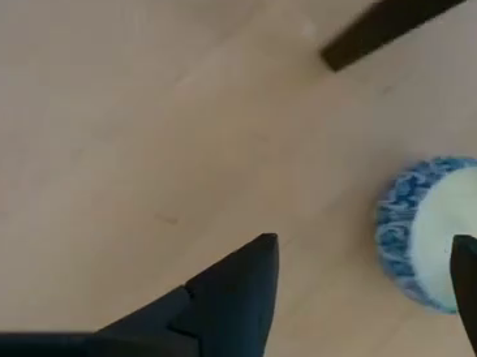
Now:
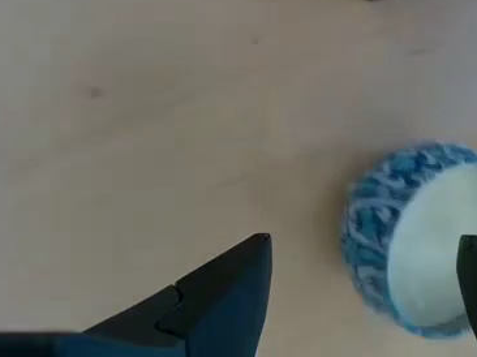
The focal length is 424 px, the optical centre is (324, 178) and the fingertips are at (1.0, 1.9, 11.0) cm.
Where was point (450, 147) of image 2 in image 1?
[435, 163]
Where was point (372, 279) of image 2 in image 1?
[408, 284]
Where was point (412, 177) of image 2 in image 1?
[411, 199]
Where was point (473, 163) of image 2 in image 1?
[456, 171]
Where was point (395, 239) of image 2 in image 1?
[414, 249]
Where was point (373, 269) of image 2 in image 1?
[407, 276]
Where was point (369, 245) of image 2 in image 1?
[397, 260]
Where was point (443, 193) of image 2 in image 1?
[440, 202]
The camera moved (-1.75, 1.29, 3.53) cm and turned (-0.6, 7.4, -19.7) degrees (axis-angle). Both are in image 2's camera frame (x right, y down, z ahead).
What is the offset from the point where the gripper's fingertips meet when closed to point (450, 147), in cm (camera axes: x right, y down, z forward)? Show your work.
Same point in image 1: (435, 163)
Lens distortion: small
Without the rotation = (435, 163) rotated by (0.6, -7.4, 19.7) degrees = (378, 187)
Shift in x = 378 - 450 = -72 px
Pixels from centre = 378 - 324 = 54 px
Depth = (focal length * move right - pixels from centre * move ahead) / shift = (424 * (-1.75) - 54 * 3.53) / (-72) = (-742 - 190.62) / (-72) = -932.62 / (-72) = 13.0 cm
Right of the camera = (x - centre x) * depth / focal length = (450 - 324) * 13.0 / 424 = 3.9 cm
Down from the camera = (y - centre y) * depth / focal length = (147 - 178) * 13.0 / 424 = -1.0 cm
From the fingertips = (right, down, depth) - fingertips = (3.9, -1.0, 13.0) - (1.0, 1.9, 11.0) = (2.9, -2.9, 2.0) cm
Between the fingers? no
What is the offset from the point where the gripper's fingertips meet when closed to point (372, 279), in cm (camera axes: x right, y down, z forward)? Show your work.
Same point in image 1: (408, 284)
Lens distortion: small
Without the rotation = (408, 284) rotated by (0.6, -7.4, 19.7) degrees = (314, 291)
Shift in x = 314 - 372 = -58 px
Pixels from centre = 314 - 324 = -10 px
Depth = (focal length * move right - pixels from centre * move ahead) / shift = (424 * (-1.75) - (-10) * 3.53) / (-58) = (-742 - (-35.3)) / (-58) = -706.7 / (-58) = 12.2 cm
Right of the camera = (x - centre x) * depth / focal length = (372 - 324) * 12.2 / 424 = 1.4 cm
Down from the camera = (y - centre y) * depth / focal length = (279 - 178) * 12.2 / 424 = 2.9 cm
From the fingertips = (right, down, depth) - fingertips = (1.4, 2.9, 12.2) - (1.0, 1.9, 11.0) = (0.4, 1.0, 1.2) cm
Between the fingers? maybe
